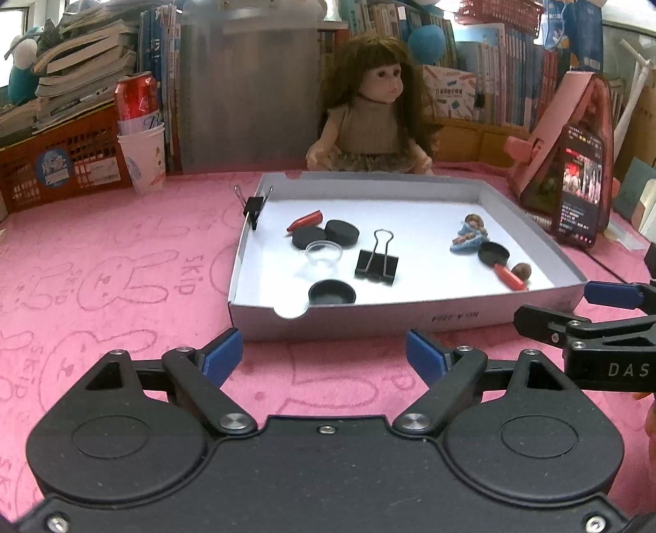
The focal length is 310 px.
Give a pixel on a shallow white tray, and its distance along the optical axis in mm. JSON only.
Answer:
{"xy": [369, 320], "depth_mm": 187}

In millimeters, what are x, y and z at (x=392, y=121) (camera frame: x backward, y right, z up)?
(-408, 95, 200)

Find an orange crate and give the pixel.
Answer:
[58,168]

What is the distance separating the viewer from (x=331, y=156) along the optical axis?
0.43 meters

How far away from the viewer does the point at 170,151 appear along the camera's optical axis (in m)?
0.43

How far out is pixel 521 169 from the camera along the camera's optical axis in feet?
1.36

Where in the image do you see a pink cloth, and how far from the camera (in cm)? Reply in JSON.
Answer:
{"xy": [123, 254], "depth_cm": 27.0}

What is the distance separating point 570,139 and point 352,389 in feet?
1.39

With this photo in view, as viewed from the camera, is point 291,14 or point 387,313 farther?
point 291,14

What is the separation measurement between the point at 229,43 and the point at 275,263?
38.4 centimetres

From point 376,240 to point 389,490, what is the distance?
26.9 cm

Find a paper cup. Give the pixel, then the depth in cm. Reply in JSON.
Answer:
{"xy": [144, 160], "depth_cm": 37.2}

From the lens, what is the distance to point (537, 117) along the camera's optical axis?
0.54 metres

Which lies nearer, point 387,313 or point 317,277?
point 387,313

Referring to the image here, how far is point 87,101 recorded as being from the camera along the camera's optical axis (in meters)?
0.32

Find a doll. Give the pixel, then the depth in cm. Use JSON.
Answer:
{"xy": [375, 119], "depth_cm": 40.5}

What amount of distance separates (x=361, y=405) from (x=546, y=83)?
0.76 metres

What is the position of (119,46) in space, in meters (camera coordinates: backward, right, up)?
(-0.301, -0.321, 0.328)

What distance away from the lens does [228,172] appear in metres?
0.46

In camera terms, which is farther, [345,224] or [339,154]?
[339,154]

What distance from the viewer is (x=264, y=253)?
0.27m

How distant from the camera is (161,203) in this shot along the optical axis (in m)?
0.37
